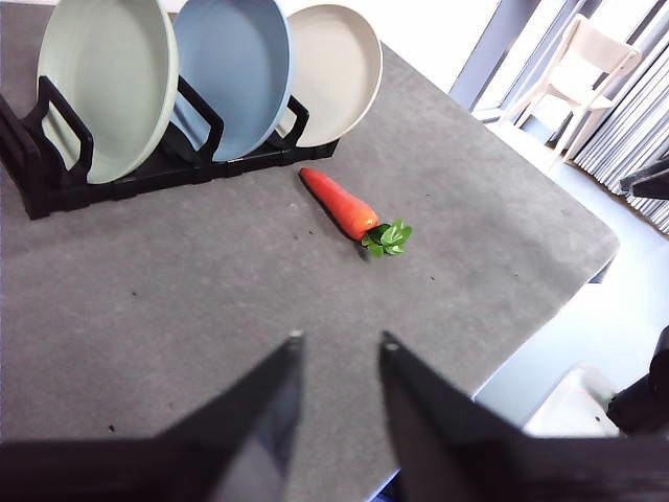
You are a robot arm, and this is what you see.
The along-axis distance from the fingertips to the black plate rack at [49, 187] works out to 31.7 centimetres.
Straight-line range from the fingertips to the carrot at [353, 214]: 44.3 centimetres.
To reach the black plate rack, the hand has to go left.
